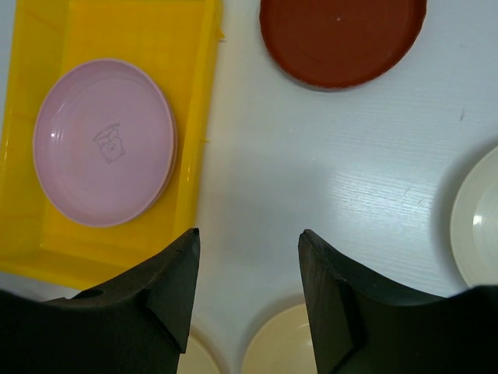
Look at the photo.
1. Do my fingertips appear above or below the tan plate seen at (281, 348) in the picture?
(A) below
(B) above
B
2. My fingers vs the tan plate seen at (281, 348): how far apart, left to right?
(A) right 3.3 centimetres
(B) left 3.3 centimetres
A
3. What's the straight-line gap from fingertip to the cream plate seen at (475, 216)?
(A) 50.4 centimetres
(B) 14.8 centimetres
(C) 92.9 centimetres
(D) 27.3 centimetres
D
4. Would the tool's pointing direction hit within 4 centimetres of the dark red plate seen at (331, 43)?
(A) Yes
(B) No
B
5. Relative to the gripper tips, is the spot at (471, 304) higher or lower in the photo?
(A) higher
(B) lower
B
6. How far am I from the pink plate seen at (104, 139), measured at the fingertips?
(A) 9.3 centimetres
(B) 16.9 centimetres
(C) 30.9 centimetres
C
